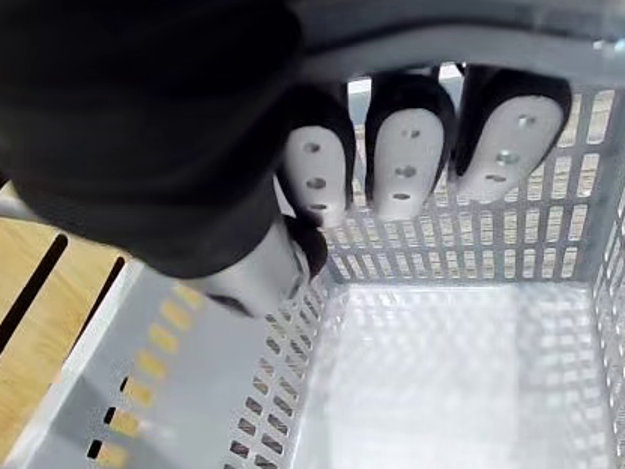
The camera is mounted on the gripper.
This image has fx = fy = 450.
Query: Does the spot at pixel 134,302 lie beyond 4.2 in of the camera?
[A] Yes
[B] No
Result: [A]
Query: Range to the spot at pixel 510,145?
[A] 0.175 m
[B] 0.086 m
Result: [B]
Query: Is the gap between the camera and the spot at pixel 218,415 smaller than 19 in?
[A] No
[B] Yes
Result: [B]
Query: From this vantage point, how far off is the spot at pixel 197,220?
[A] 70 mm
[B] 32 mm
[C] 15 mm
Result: [A]
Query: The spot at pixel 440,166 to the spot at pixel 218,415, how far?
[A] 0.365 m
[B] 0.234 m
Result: [B]
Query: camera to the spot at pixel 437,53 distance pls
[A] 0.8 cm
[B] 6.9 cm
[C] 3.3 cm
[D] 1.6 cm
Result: [B]
